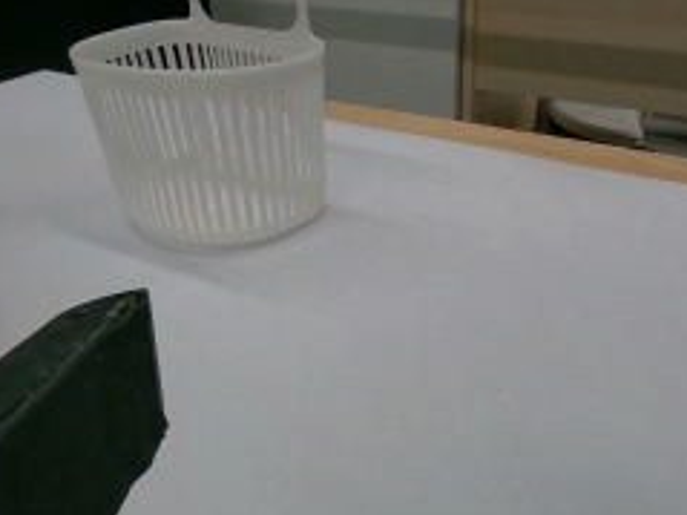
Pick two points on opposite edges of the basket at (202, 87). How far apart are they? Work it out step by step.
True span: about 12.2 cm
Edge pixels: (99, 135), (320, 61)
Apparent span = sqrt((320 - 99)^2 + (135 - 61)^2) = 233 px
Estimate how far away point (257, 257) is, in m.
0.325
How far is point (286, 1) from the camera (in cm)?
165.7
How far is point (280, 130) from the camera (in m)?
0.308
